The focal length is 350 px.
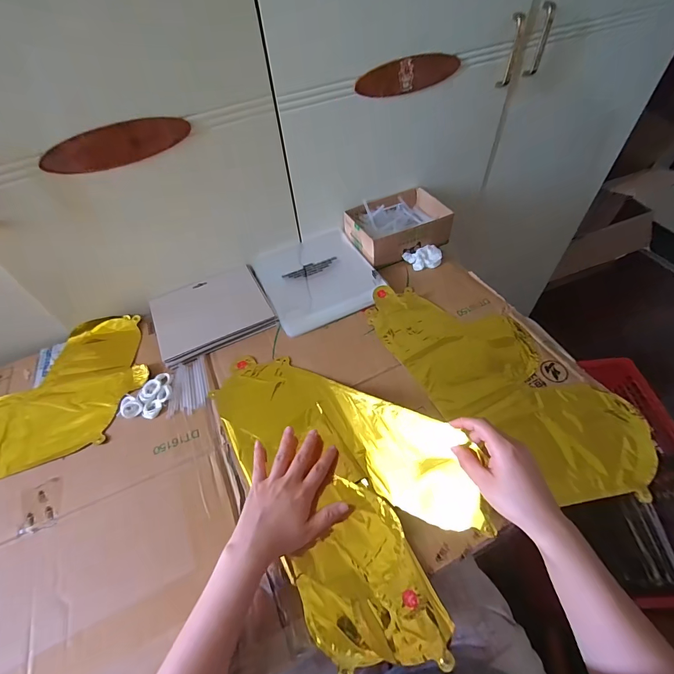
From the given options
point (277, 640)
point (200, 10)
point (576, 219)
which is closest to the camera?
point (277, 640)

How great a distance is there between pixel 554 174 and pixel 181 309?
113.5 centimetres

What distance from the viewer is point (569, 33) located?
34.44 inches

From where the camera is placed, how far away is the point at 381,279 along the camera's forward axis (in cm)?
63.8

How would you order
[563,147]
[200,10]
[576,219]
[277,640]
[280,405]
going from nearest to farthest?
[277,640]
[280,405]
[200,10]
[563,147]
[576,219]

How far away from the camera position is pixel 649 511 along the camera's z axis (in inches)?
23.45

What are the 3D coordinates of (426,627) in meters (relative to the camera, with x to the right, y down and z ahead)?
(0.090, 0.293, 0.348)

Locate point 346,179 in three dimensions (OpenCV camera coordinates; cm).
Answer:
(1.9, -31.5, 69.0)

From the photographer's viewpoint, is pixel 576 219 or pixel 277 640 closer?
pixel 277 640

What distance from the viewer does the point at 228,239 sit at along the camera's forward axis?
0.68m

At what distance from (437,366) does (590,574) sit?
289 mm

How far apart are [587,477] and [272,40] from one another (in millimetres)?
843

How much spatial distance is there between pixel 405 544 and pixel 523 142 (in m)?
1.16

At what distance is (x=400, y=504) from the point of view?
1.337 feet

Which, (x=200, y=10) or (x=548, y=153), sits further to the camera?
(x=548, y=153)

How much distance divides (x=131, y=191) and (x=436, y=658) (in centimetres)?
74.5

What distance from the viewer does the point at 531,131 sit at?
1.02 metres

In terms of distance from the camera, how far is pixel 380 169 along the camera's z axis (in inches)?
27.16

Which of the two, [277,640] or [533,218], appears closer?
[277,640]

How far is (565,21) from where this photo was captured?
2.996 feet

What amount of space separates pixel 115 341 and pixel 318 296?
0.39 metres

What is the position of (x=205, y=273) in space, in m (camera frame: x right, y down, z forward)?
(-0.255, -0.124, 0.670)

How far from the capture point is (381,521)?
0.40 m
